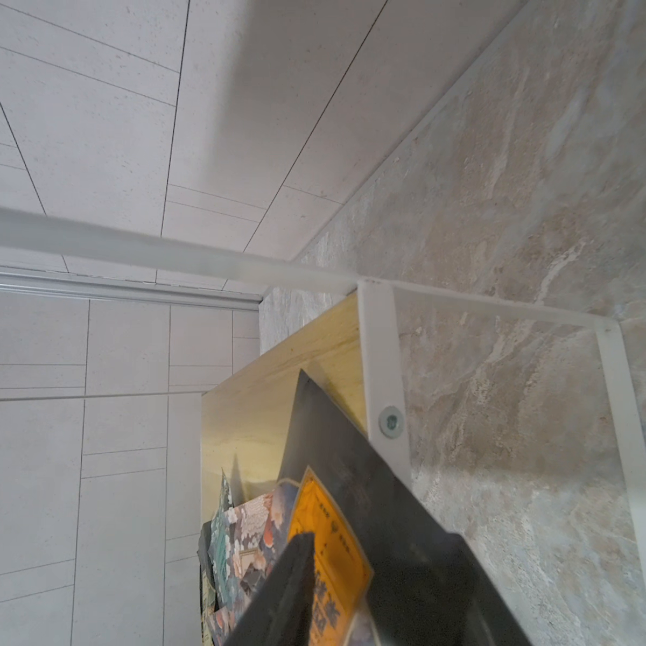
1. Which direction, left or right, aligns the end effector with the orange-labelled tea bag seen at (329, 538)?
Left
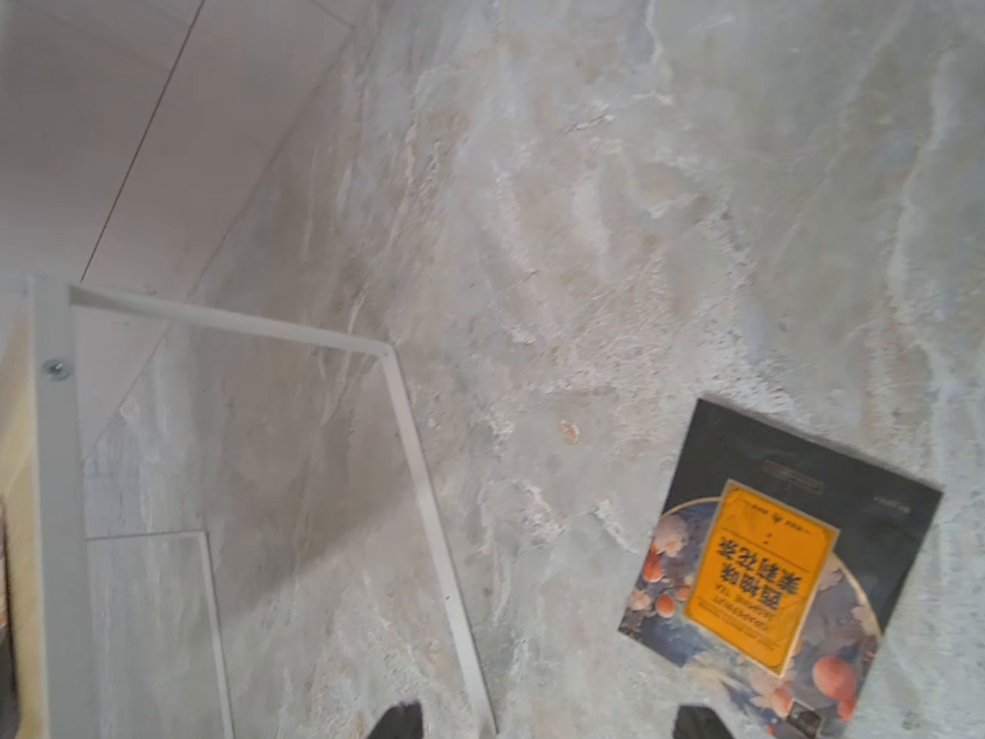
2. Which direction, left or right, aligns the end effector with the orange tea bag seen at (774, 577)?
Right
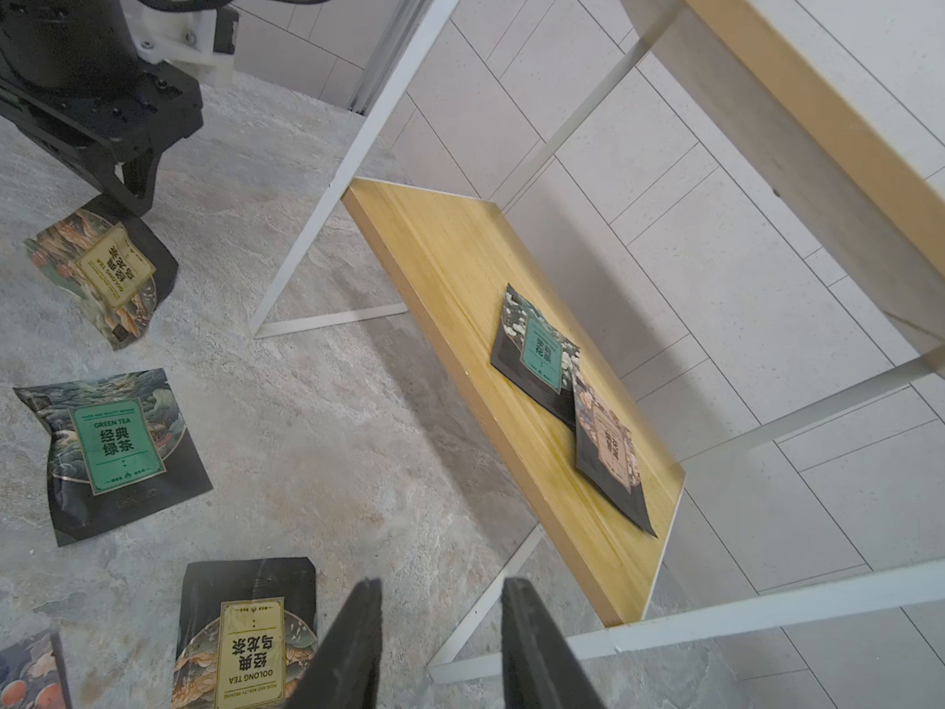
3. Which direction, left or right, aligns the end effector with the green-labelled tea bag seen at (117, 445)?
Left
